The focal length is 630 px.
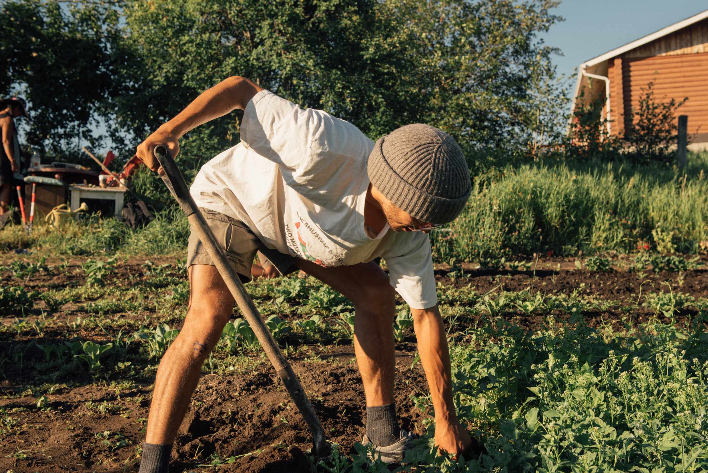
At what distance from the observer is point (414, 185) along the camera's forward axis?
205 cm

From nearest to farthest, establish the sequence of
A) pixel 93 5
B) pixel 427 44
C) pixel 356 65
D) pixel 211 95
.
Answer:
pixel 211 95 → pixel 356 65 → pixel 93 5 → pixel 427 44

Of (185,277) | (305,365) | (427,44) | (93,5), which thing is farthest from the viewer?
(427,44)

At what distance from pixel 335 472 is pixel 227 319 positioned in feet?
2.39

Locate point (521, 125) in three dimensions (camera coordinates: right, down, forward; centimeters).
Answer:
(418, -275, 1561)

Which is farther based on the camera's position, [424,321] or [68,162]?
[68,162]

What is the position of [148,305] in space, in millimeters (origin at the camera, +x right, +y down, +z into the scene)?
(-1601, 538, 4995)

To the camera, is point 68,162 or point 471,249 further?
point 68,162

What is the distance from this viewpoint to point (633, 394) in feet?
7.86

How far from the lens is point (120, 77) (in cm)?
1131

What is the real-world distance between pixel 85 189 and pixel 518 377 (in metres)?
7.95

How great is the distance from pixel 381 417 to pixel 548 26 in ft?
62.3

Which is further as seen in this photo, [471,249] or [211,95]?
[471,249]

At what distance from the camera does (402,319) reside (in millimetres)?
4096

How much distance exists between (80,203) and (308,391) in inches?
289

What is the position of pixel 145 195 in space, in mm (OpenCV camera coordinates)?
(-3084, -604, 9492)

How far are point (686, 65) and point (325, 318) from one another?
57.5 ft

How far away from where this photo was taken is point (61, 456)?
270 centimetres

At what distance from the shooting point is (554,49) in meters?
19.4

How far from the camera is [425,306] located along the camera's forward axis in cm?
242

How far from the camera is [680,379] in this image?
2.48 meters

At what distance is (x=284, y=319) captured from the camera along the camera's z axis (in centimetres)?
461

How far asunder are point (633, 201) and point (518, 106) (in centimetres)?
736
